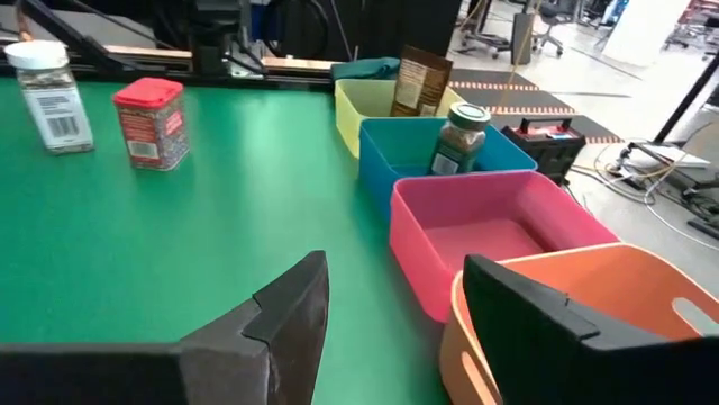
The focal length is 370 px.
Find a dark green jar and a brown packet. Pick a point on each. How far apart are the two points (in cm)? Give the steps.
Dark green jar: pixel (456, 137), depth ≈ 39.9 cm
Brown packet: pixel (419, 82), depth ≈ 51.8 cm
Gap across the image ≈ 10.3 cm
Depth gap = 51.8 - 39.9 = 11.9 cm
Distance = √(gap across the image² + depth gap²) = √(10.3² + 11.9²) = 15.7 cm
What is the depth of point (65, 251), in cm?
30.3
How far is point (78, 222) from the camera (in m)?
0.329
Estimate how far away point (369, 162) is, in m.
0.416
